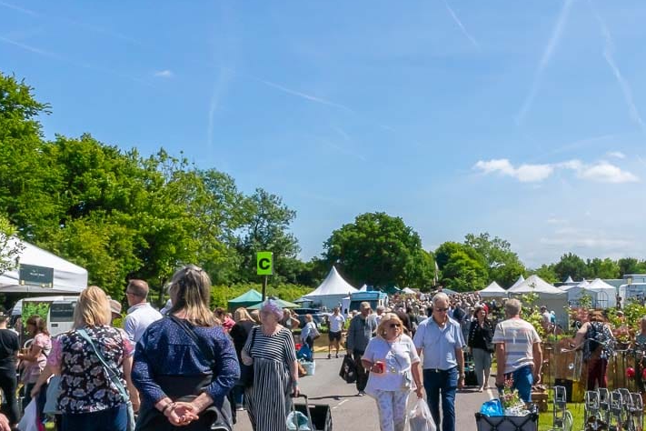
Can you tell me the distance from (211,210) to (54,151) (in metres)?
29.7

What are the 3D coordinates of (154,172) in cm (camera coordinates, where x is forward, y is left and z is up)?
(4850, 1060, 270)

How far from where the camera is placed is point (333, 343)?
1110 inches

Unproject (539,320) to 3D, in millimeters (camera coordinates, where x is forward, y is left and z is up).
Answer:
(21242, -6477, -3155)

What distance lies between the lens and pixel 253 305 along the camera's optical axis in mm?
32556

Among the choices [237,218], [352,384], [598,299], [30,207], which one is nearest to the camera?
[352,384]

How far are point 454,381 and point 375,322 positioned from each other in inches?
287

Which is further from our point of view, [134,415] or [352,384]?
[352,384]

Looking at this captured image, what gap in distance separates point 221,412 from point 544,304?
29.8m

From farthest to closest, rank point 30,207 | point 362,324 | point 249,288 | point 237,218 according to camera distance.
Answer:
point 237,218 → point 249,288 → point 30,207 → point 362,324

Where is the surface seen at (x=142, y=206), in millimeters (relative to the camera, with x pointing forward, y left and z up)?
(42613, 9963, 436)

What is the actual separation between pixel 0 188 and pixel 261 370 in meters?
26.8

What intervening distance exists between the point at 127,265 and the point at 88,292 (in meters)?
33.3

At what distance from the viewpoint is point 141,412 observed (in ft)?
14.6

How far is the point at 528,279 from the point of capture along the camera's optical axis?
3337 centimetres

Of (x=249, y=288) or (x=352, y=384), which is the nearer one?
(x=352, y=384)

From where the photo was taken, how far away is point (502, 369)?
349 inches

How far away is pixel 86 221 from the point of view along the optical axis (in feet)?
128

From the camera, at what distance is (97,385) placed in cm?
542

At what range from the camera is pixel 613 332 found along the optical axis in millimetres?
17623

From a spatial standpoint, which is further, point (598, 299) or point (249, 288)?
point (249, 288)

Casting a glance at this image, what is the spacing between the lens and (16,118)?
37.4 metres

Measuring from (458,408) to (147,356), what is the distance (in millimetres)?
9694
